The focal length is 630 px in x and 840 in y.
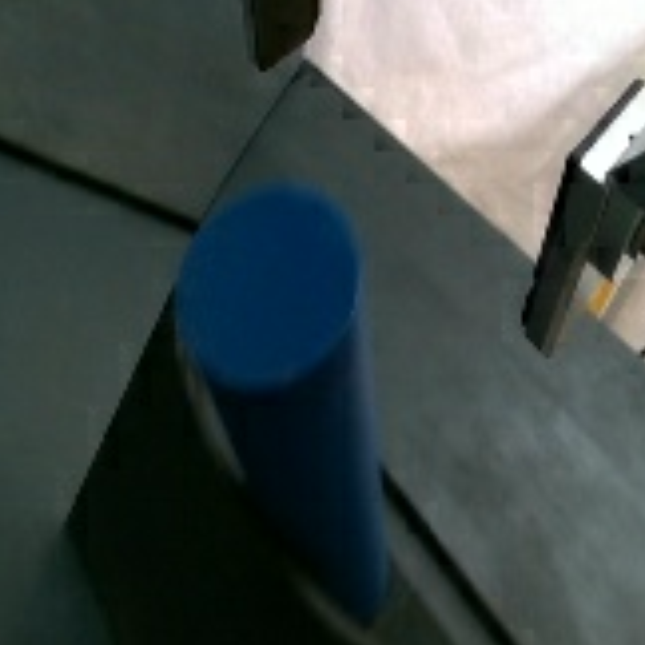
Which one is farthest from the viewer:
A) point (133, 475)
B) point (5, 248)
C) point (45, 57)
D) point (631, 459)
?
point (45, 57)

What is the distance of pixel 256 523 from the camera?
0.175 metres

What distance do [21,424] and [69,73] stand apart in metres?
0.263

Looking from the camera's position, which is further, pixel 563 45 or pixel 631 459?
pixel 563 45

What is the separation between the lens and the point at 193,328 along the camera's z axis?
0.434ft

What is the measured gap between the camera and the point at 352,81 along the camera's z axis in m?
0.729

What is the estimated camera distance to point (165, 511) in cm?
19.5

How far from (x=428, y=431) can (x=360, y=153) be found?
0.238 meters

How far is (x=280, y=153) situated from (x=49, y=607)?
429mm

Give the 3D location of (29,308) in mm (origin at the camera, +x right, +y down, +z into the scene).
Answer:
(-137, -5, 302)

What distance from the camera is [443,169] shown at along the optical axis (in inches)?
25.53

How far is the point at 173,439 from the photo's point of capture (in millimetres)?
196

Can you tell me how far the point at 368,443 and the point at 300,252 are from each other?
0.164 feet

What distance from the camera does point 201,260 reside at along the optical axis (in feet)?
0.457

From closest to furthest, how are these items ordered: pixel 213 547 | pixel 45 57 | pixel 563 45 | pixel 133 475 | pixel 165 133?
pixel 213 547 → pixel 133 475 → pixel 45 57 → pixel 165 133 → pixel 563 45

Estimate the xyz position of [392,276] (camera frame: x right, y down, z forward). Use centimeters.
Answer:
(5.6, -2.8, 49.4)

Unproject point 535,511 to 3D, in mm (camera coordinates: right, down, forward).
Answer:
(133, 89, 386)

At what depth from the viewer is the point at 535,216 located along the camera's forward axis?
591 mm

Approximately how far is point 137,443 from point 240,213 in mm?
88

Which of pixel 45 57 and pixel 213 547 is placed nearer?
pixel 213 547

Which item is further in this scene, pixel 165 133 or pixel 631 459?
pixel 165 133

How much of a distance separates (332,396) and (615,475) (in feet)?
1.075

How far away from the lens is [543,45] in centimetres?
62.4
